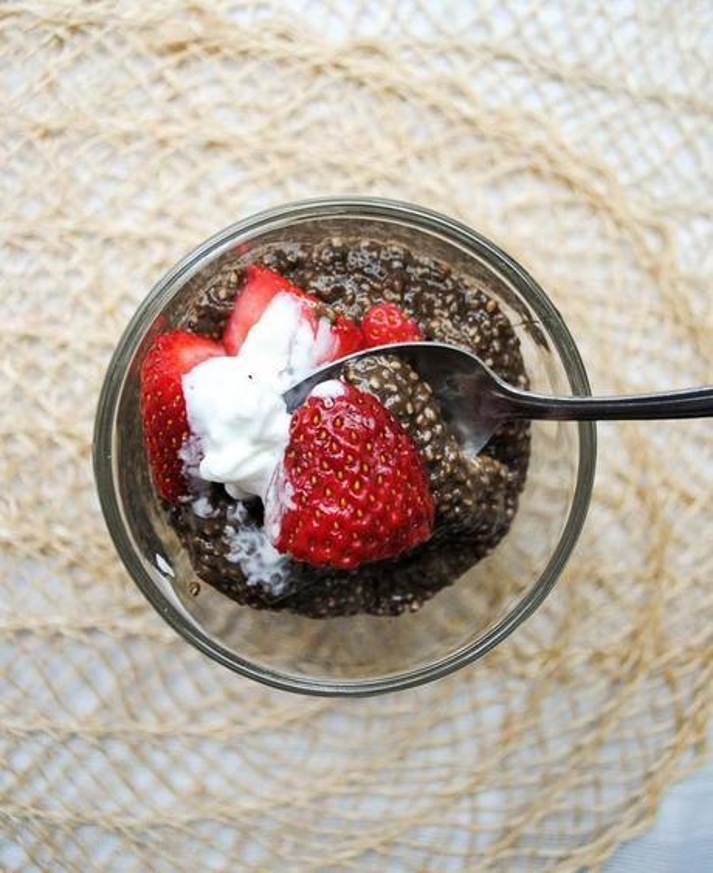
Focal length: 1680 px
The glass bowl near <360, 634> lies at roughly 36.3 centimetres from the camera.
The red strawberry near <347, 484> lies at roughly 30.8 centimetres from the camera.
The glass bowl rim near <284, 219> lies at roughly 35.9 centimetres from the camera.
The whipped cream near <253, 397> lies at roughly 31.4 centimetres from the camera.
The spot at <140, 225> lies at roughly 39.5 centimetres from the camera.
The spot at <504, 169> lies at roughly 39.6 centimetres from the camera.
